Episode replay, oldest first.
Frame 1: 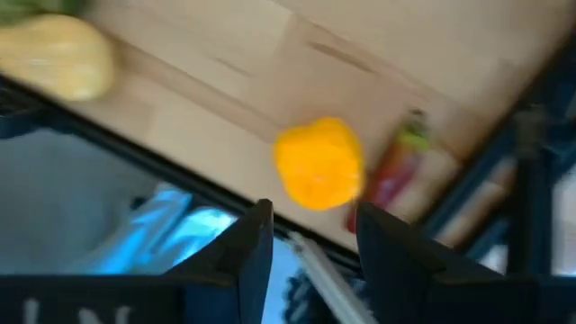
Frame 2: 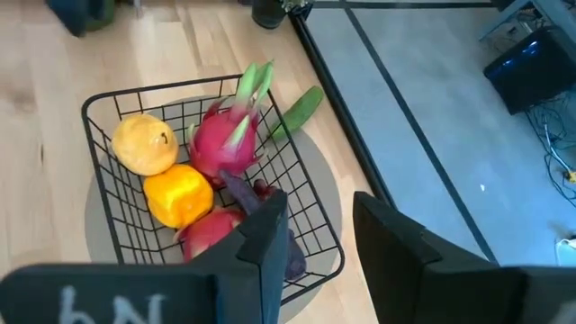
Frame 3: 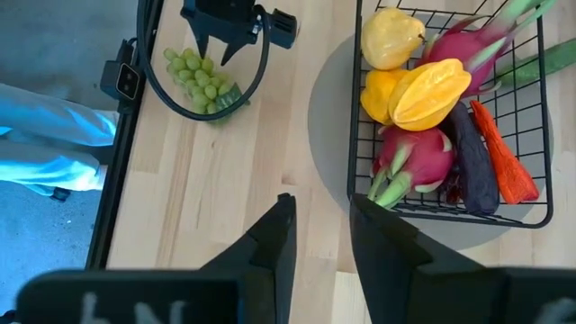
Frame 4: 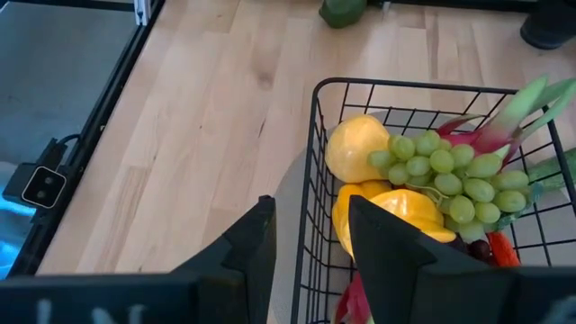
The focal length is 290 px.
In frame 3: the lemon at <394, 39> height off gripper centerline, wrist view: Up: 71 mm.
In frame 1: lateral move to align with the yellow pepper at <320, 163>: Right: 15 mm.
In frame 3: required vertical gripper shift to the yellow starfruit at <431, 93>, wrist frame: Up: 11 mm.
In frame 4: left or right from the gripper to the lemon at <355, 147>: Right.
